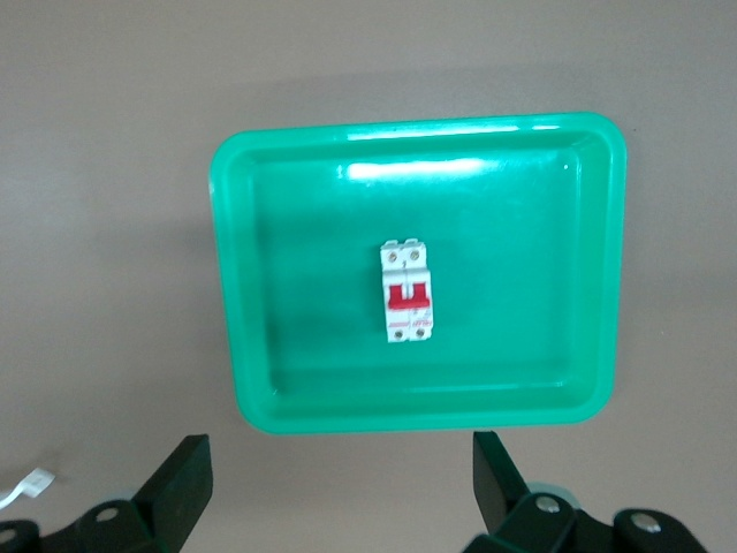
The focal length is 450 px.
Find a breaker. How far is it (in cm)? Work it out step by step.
Position in the image: (408, 292)
Edge pixels: (403, 242), (411, 340)
Size in pixels = sqrt((411 - 403)^2 + (340 - 242)^2) = 98 px
Actual size ≈ 7.9 cm
Distance from the camera = focal length * actual size / size in pixels = 450 * 7.9 / 98 = 36.3 cm
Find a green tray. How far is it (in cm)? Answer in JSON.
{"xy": [287, 368], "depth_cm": 42.0}
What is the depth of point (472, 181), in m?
0.380
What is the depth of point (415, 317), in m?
0.341
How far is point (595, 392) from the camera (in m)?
0.385
